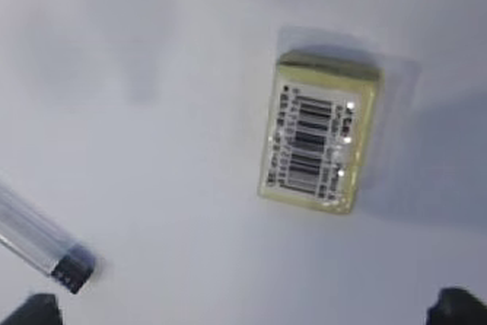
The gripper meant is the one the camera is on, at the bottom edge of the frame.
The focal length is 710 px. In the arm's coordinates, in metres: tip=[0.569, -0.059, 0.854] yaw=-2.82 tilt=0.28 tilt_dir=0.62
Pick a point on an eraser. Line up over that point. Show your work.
Eraser: pixel (315, 139)
Spot straight below the gripper: (291, 181)
Gap right in the image ≈ 0.005 m
Gap up in the image ≈ 0.011 m
Image right, in the arm's axes = (cos(yaw), sin(yaw)) = (cos(-2.82), sin(-2.82)) = (-0.949, -0.316)
Image up, in the arm's axes = (-sin(yaw), cos(yaw)) = (0.316, -0.949)
Move = gap right · image right + gap up · image up = 0.005 · (-0.949, -0.316) + 0.011 · (0.316, -0.949) = (-0.001, -0.012) m
Goal = tip + move = (0.569, -0.059) + (-0.001, -0.012) = (0.568, -0.071) m
Length of the move = √((-0.001)² + (-0.012)²) = 0.012 m
Lined up before the move (within 0.02 m)? 0.012 < 0.02, so yes
